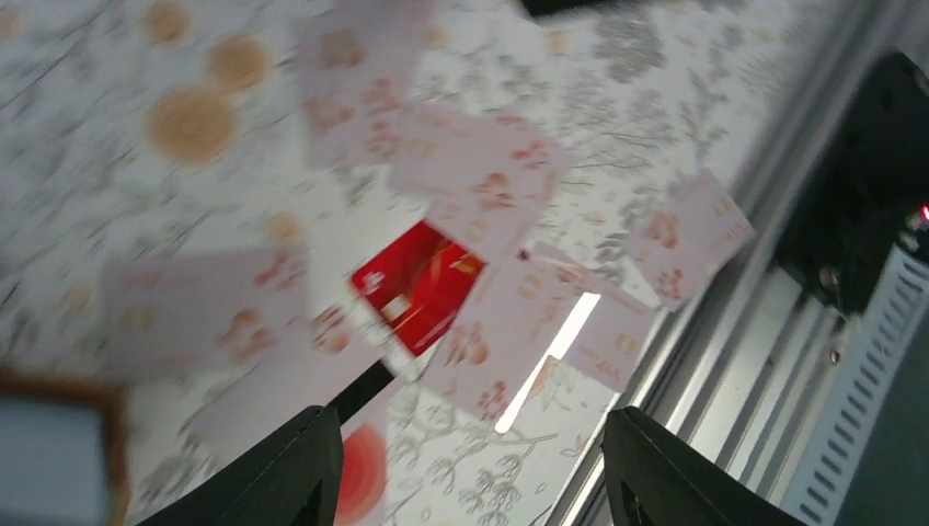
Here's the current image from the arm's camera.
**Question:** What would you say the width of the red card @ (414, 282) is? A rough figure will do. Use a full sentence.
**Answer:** The red card @ (414, 282) is approximately 6 cm in width.

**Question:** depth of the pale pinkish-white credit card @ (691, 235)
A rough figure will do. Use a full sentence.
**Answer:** From the viewpoint of this photo, the pale pinkish-white credit card @ (691, 235) is 29 cm away.

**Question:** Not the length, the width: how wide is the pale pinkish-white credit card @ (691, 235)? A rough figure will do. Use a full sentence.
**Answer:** A gripper closing on the pale pinkish-white credit card @ (691, 235) needs an opening of about 5 cm.

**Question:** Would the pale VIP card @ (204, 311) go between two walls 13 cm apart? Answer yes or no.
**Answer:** Yes.

